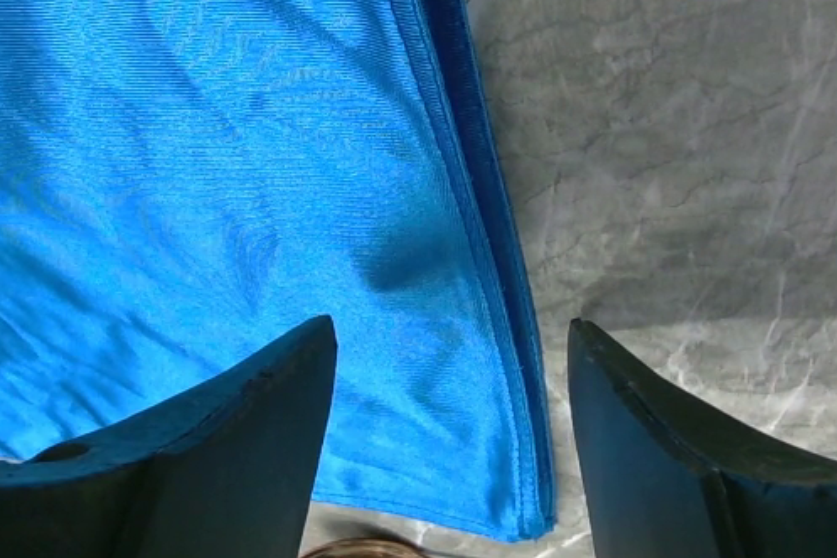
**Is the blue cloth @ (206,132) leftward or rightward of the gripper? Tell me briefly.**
Confirmed: left.

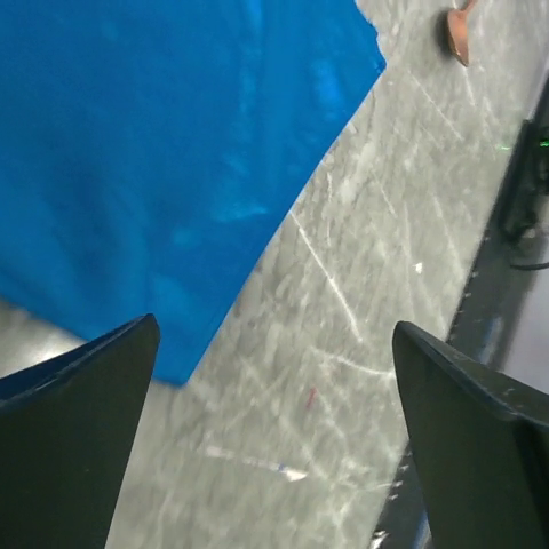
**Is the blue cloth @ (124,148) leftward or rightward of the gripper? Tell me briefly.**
Confirmed: left.

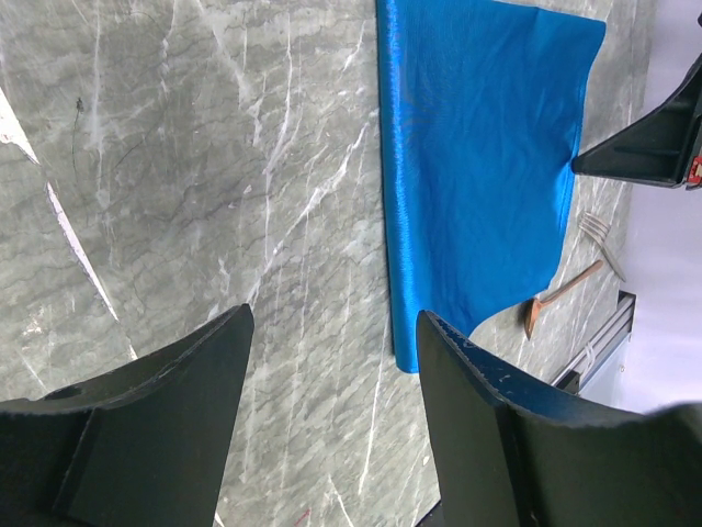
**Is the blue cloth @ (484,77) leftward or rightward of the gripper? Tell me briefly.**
Confirmed: right.

